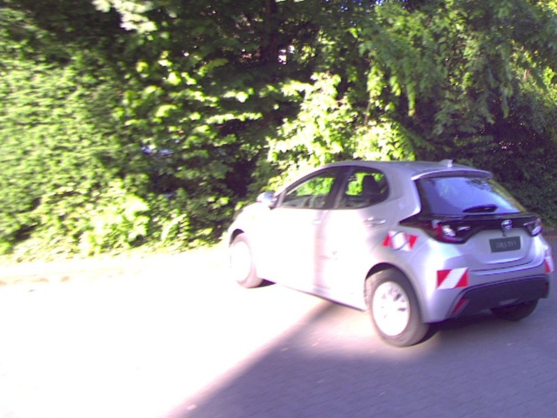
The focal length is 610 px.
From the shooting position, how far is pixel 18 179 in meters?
7.60

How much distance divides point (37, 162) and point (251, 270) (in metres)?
2.91

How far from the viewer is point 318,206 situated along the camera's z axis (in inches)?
237

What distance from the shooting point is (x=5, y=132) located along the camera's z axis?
24.6 ft

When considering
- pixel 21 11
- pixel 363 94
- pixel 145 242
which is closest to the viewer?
pixel 21 11

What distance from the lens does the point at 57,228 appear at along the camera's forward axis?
8047 mm

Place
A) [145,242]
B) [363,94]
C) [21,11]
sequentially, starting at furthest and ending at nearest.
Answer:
[363,94]
[145,242]
[21,11]

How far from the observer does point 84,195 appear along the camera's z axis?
8.18 m

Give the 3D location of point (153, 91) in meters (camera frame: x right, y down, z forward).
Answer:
(-1.64, -1.52, 8.37)

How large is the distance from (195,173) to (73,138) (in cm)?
178

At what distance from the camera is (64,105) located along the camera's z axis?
25.9 ft

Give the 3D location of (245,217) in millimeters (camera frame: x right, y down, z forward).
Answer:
(-354, 86, 7110)

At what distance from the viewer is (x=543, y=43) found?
25.1 ft

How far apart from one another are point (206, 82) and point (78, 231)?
8.76 feet

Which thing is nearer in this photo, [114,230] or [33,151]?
[33,151]

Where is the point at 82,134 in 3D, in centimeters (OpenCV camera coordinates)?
(-242, -91, 801)

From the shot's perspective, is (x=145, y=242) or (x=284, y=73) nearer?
(x=145, y=242)

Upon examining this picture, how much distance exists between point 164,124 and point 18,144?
1.78 meters

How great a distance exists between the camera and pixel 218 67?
910 centimetres

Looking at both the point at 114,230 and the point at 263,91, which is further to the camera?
the point at 263,91

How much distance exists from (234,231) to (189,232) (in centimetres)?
208

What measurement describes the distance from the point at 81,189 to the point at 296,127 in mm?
3704

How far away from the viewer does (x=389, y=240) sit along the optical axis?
508cm
